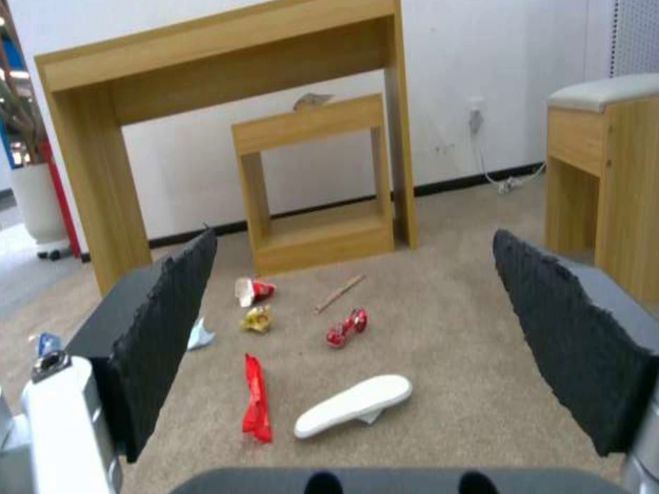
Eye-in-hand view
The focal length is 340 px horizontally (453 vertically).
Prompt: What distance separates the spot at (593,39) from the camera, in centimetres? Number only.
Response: 133.9

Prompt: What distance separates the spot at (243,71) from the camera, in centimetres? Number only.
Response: 157.2

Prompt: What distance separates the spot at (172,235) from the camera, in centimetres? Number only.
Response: 203.9

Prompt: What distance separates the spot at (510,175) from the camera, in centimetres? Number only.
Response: 194.2

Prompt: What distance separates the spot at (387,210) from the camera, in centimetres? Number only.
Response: 136.4

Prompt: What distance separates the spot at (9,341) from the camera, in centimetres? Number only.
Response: 133.2

